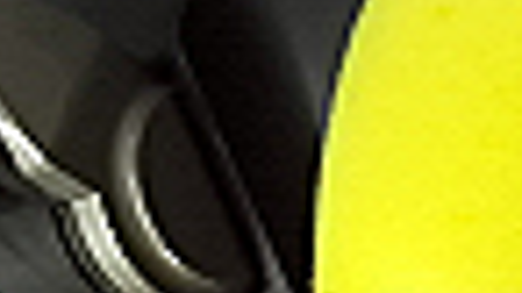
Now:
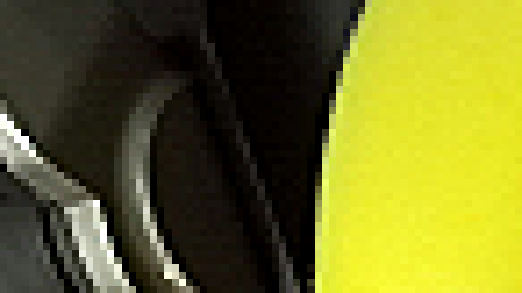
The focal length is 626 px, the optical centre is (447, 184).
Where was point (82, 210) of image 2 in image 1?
[85, 204]
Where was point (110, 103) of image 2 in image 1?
[103, 116]
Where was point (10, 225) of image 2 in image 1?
[29, 223]
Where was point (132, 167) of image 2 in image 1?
[124, 167]
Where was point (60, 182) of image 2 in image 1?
[64, 181]
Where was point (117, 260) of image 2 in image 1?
[117, 245]
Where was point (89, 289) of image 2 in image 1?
[96, 271]
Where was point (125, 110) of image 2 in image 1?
[116, 119]
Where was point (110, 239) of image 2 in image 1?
[111, 227]
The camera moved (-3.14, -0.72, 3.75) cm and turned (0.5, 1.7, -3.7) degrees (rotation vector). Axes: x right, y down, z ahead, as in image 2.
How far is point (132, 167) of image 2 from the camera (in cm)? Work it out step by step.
Match in image 1: (124, 167)
Lens distortion: small
Corrected for the turn = (124, 167) rotated by (-0.5, -1.7, 3.7) degrees = (102, 150)
Disparity in x = 102 − 132 = -30 px
Pixels from centre = 102 − 447 = -345 px
Depth = (focal length × move right − pixels from centre × move ahead) / disparity = (626 × (-3.14) − (-345) × 3.75) / (-30) = (-1965.64 − (-1293.75)) / (-30) = -671.89 / (-30) = 22.4 cm
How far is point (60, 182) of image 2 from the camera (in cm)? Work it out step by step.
Match in image 1: (64, 181)
Lens distortion: small
Corrected for the turn = (64, 181) rotated by (-0.5, -1.7, 3.7) degrees = (39, 161)
Disparity in x = 39 − 60 = -21 px
Pixels from centre = 39 − 447 = -408 px
Depth = (focal length × move right − pixels from centre × move ahead) / disparity = (626 × (-3.14) − (-408) × 3.75) / (-21) = (-1965.64 − (-1530)) / (-21) = -435.64 / (-21) = 20.7 cm
